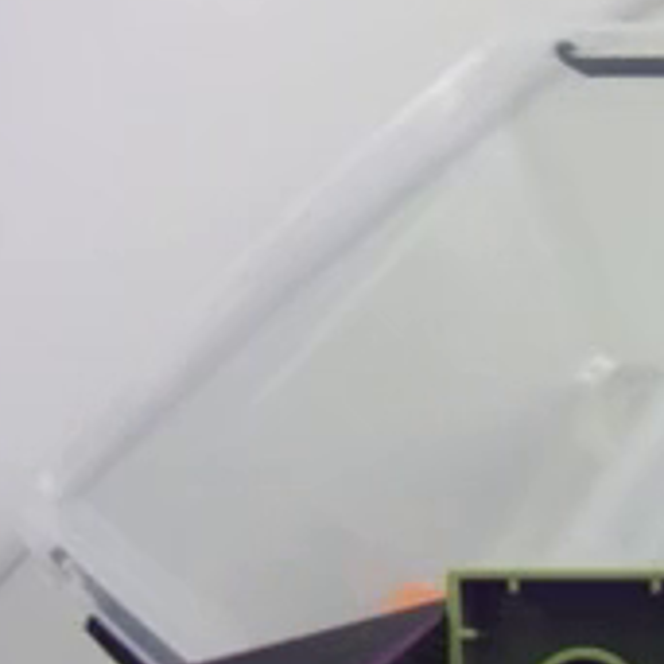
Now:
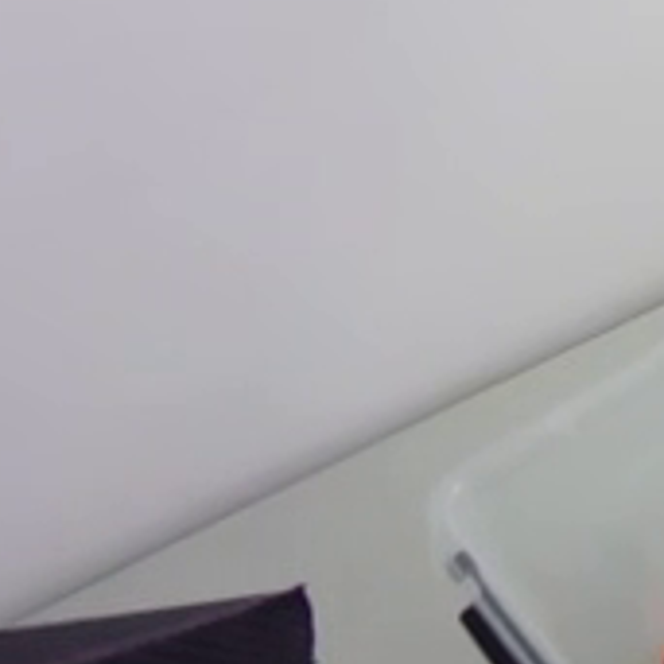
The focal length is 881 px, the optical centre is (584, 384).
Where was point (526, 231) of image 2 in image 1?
[150, 237]
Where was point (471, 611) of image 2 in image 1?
[92, 619]
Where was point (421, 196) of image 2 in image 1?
[29, 231]
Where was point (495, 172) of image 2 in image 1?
[98, 183]
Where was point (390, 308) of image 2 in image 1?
[35, 363]
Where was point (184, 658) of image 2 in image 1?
on the gripper
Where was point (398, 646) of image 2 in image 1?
out of view
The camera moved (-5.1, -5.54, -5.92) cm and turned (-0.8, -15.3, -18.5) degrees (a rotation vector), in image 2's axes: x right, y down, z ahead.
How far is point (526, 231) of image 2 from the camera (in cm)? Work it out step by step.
Match in image 1: (150, 237)
Lens distortion: too large to triangulate
Depth ≈ 63.8 cm
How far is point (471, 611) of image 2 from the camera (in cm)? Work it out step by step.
Match in image 1: (92, 619)
Lens distortion: too large to triangulate
Depth ≈ 30.4 cm
